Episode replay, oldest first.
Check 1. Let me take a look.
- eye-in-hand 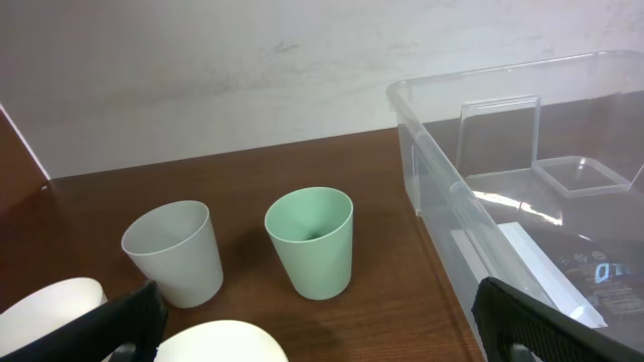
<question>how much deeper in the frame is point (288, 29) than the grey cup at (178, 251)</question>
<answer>about 271 mm</answer>
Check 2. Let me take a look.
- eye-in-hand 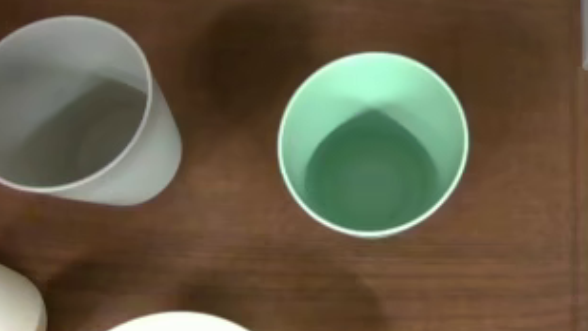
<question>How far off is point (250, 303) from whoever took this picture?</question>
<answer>about 323 mm</answer>
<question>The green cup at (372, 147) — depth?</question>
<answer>about 328 mm</answer>
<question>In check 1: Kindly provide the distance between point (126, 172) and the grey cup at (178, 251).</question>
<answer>about 458 mm</answer>
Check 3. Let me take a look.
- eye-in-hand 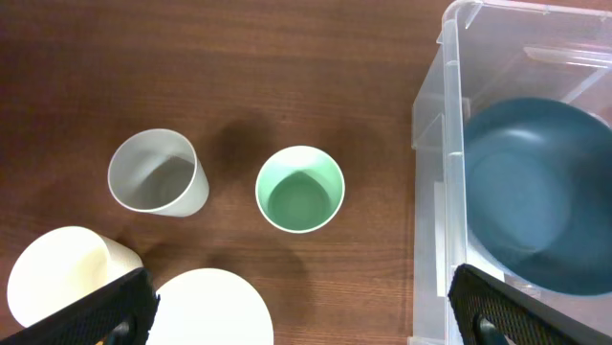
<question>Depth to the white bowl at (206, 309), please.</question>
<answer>about 307 mm</answer>
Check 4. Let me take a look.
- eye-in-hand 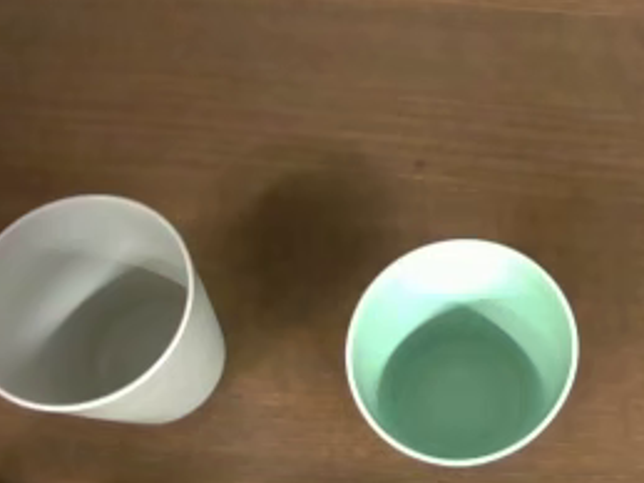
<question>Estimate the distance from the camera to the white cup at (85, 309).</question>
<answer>about 356 mm</answer>
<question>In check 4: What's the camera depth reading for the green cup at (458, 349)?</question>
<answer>about 341 mm</answer>
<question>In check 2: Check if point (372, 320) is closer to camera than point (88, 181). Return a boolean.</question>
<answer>false</answer>
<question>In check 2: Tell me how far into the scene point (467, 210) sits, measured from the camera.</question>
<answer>about 321 mm</answer>
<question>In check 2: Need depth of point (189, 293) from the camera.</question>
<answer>about 328 mm</answer>
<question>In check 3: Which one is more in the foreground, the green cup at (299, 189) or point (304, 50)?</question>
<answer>the green cup at (299, 189)</answer>
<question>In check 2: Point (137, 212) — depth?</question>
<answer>about 343 mm</answer>
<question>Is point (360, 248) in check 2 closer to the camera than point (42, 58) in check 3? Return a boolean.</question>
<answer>true</answer>
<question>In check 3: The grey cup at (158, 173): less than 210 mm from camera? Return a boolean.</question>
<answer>false</answer>
